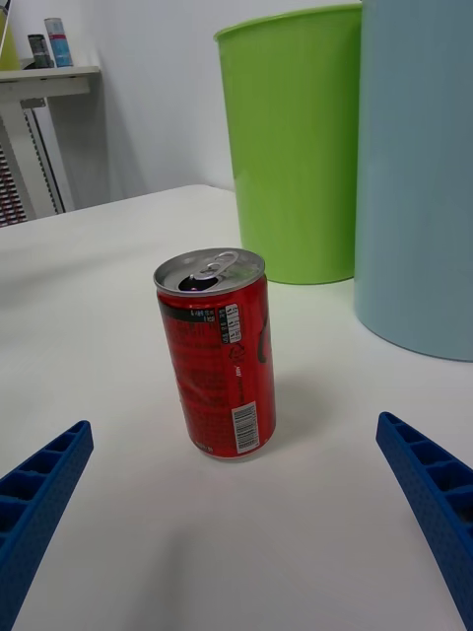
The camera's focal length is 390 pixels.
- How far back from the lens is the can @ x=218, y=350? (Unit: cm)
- I'd estimate 17.1 cm.
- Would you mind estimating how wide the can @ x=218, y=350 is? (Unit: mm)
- I'd put it at 49 mm.
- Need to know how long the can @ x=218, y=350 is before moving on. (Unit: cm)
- 11.0 cm or so.
